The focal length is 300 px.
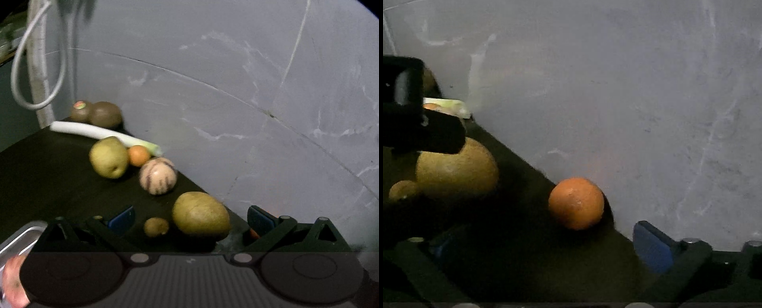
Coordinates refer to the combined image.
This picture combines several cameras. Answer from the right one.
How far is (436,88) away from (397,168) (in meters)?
0.171

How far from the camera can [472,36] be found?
202 millimetres

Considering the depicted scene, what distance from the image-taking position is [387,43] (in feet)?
1.846

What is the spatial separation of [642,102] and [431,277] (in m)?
0.096

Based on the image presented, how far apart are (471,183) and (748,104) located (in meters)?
0.167

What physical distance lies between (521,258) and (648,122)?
0.361 ft

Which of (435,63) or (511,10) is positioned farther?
(435,63)

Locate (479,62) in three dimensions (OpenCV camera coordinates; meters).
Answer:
(-0.073, -0.073, 0.218)

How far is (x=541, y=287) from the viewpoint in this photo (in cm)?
15.2

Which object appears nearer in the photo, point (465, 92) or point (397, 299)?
point (397, 299)

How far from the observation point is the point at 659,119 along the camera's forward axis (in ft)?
0.368

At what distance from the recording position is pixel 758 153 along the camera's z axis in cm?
8.1

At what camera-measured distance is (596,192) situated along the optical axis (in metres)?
0.174

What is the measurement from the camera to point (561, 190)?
177 millimetres

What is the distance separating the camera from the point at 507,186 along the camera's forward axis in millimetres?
220

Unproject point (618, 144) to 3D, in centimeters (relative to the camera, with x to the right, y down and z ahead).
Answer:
(2.2, -0.4, 13.9)
